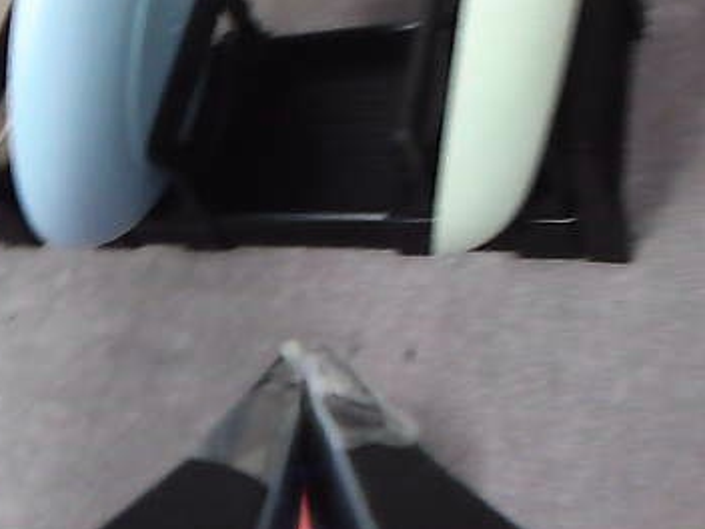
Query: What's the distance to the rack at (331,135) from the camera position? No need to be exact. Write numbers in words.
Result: forty-three centimetres
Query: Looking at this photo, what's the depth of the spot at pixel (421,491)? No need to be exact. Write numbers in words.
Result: nine centimetres
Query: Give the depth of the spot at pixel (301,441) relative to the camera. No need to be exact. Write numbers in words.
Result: twelve centimetres
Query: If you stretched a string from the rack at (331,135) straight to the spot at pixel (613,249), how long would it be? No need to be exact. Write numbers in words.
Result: fifteen centimetres
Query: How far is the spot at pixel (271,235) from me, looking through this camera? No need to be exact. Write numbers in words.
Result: forty-one centimetres
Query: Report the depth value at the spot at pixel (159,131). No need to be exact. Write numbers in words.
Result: thirty-seven centimetres
